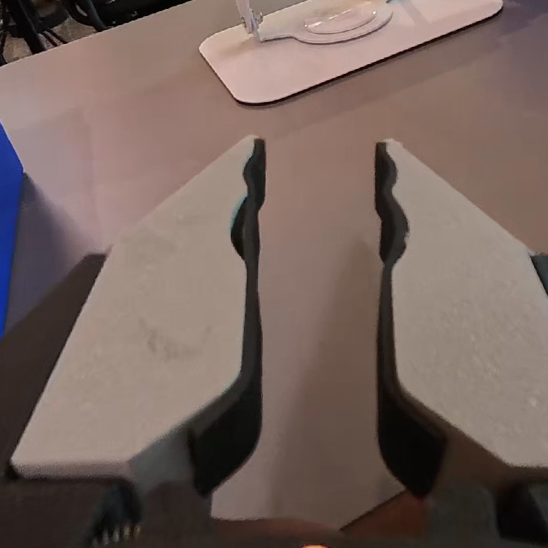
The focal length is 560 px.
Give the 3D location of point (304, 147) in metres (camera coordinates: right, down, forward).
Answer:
(0.021, -0.079, 0.330)

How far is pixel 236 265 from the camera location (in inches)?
3.67

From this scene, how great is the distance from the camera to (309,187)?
0.302m

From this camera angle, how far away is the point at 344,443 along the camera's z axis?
197 mm

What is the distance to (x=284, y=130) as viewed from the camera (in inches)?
13.80

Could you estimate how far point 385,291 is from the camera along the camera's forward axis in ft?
0.304

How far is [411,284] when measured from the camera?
0.288 feet

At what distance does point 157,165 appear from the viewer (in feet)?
1.183

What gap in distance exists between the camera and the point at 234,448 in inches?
3.12

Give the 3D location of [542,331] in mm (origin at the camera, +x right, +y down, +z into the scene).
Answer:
(39, 8, 79)

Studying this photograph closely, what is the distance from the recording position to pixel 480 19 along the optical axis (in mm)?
386
